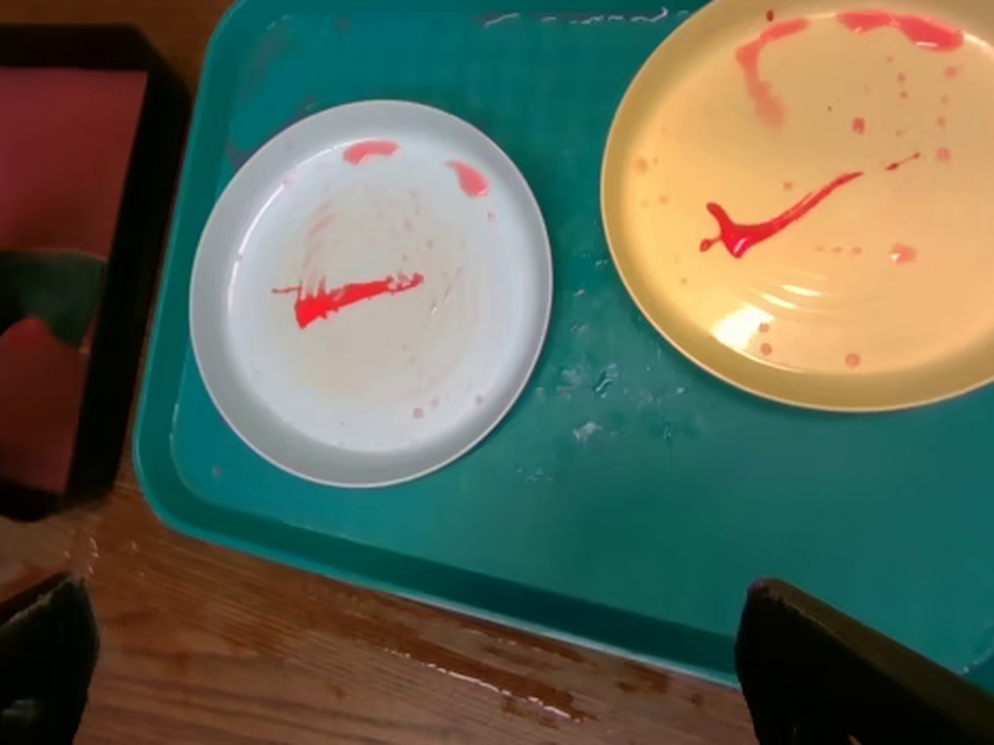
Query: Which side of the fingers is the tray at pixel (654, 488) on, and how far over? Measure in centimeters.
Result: right by 10.4 cm
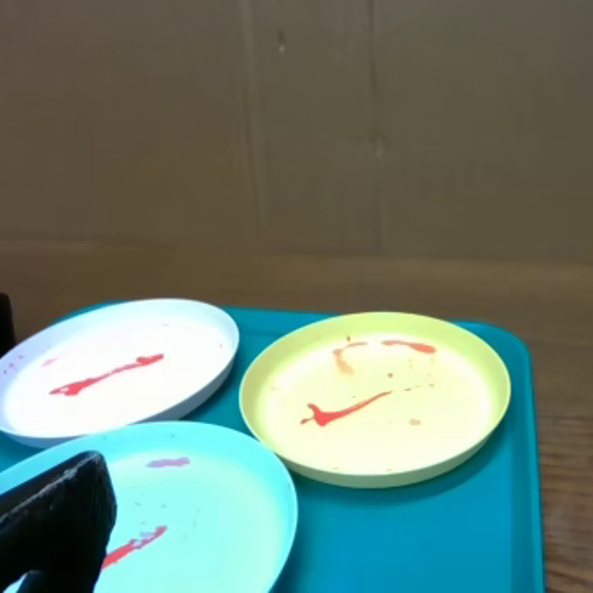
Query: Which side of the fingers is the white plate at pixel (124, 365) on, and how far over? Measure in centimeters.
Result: left by 20.9 cm
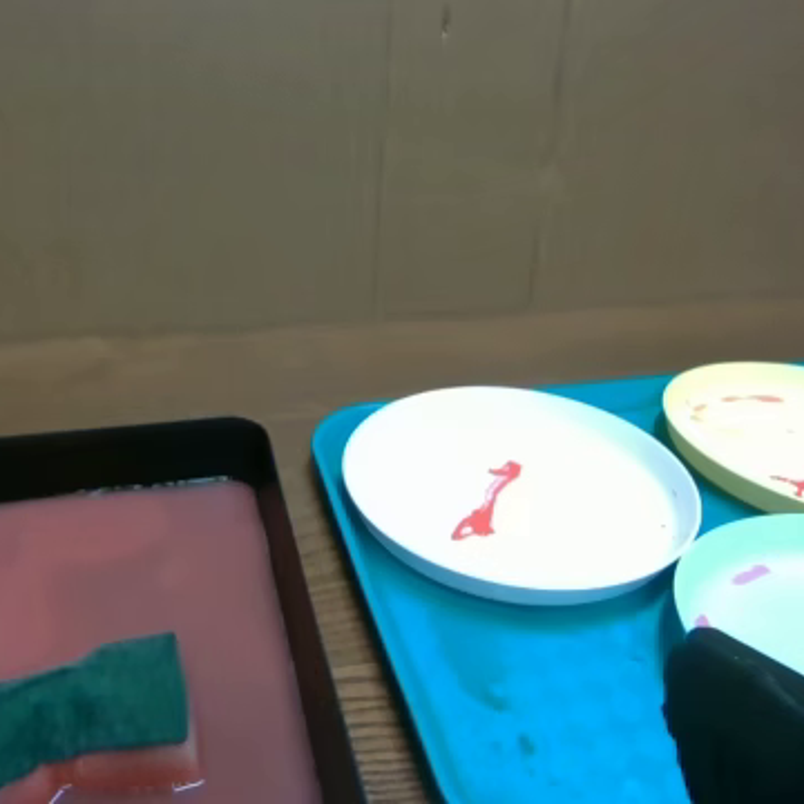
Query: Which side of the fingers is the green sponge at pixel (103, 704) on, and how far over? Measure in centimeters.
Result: left by 7.6 cm
